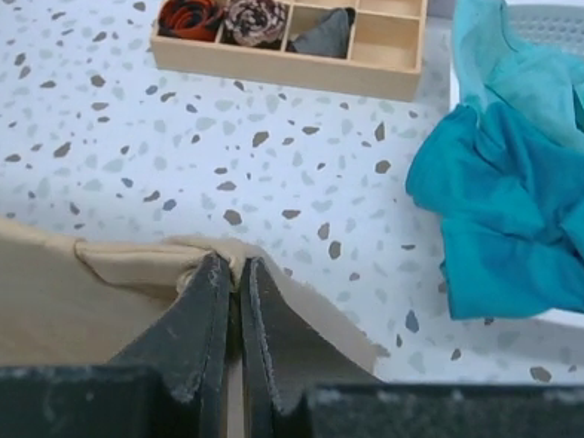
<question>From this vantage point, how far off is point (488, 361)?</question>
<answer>approximately 22.5 in</answer>
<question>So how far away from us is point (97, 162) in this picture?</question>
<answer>approximately 25.6 in</answer>
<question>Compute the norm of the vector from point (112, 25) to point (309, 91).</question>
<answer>approximately 10.8 in</answer>
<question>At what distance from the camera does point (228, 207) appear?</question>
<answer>approximately 24.8 in</answer>
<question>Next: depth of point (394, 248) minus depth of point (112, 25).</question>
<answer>approximately -4.6 in</answer>
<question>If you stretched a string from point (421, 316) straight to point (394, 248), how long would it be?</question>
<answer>approximately 2.9 in</answer>
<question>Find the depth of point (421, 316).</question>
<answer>approximately 23.1 in</answer>
